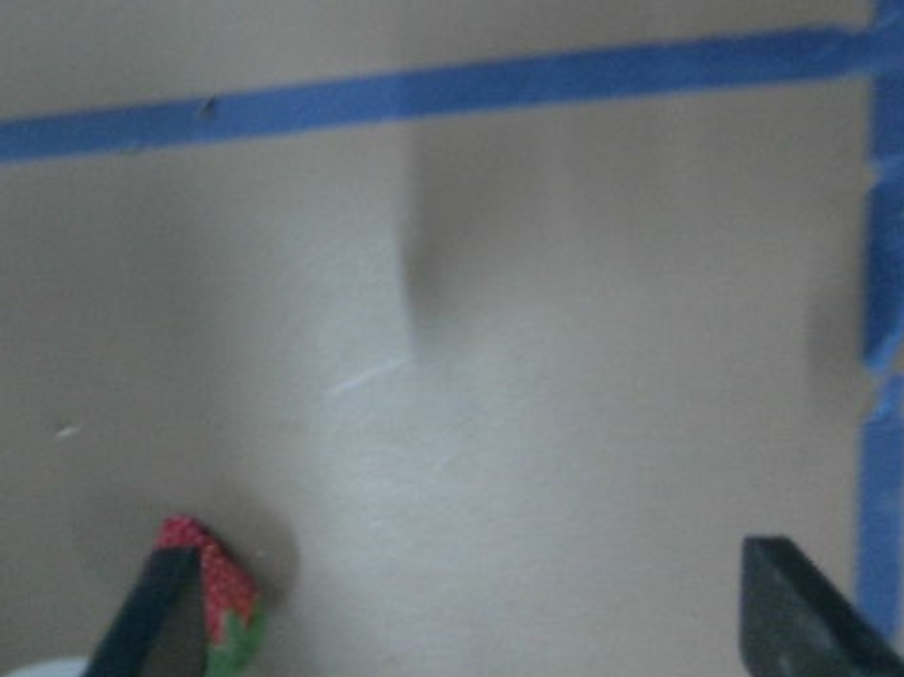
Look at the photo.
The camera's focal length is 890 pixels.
In the camera on the hand, the strawberry located at x=233, y=597 is how much up or down from the gripper center line? Report lengths in cm.
Answer: 3 down
Estimate how far the strawberry located at x=233, y=597 sits to the left or right of the gripper tips. Report lengths in cm.
Answer: 5 to the left
How far is the strawberry located at x=233, y=597 beyond where the jaws currently end, along the gripper axis? Report lengths in cm.
Answer: 4
